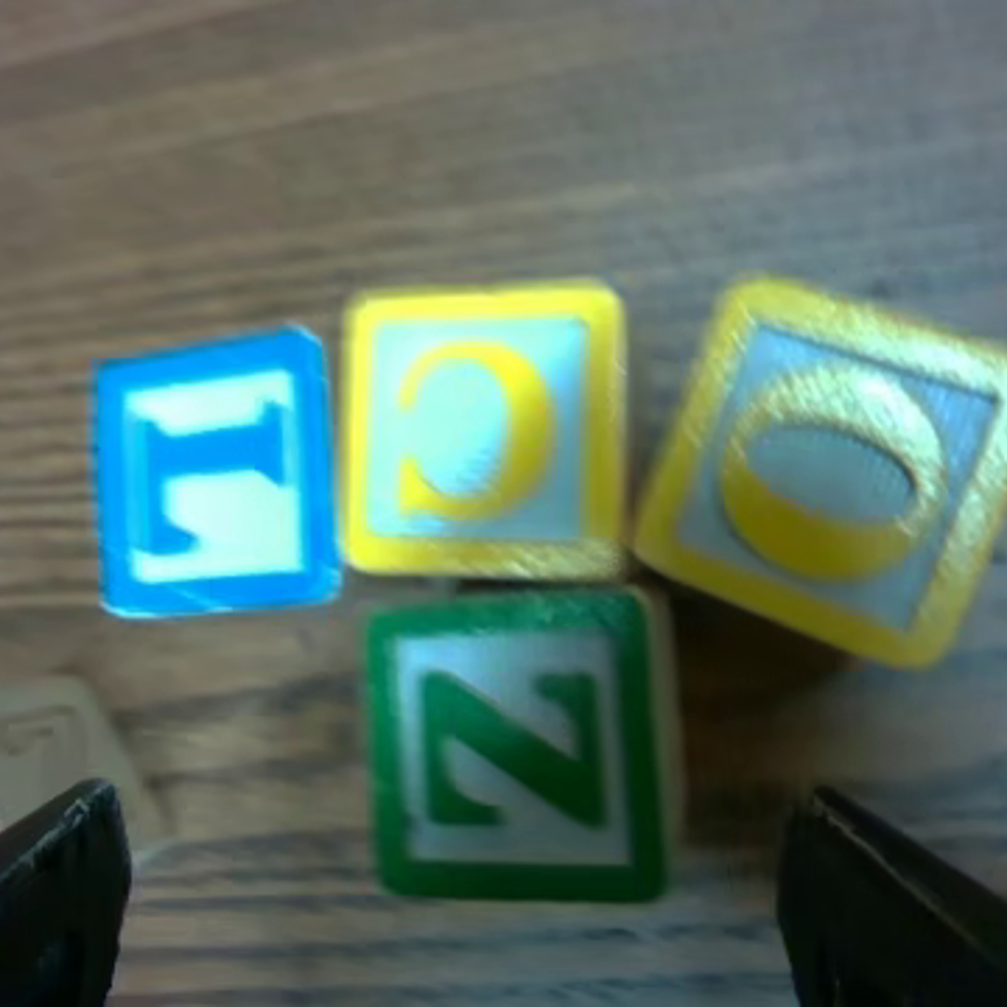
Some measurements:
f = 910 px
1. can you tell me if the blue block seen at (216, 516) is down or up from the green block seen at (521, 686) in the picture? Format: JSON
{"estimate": "up"}
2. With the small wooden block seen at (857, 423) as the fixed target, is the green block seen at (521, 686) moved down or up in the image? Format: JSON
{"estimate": "up"}
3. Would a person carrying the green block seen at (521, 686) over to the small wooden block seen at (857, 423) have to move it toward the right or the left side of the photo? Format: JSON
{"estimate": "right"}
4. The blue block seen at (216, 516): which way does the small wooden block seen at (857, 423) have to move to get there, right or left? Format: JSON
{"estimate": "left"}
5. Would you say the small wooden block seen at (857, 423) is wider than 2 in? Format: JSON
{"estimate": false}
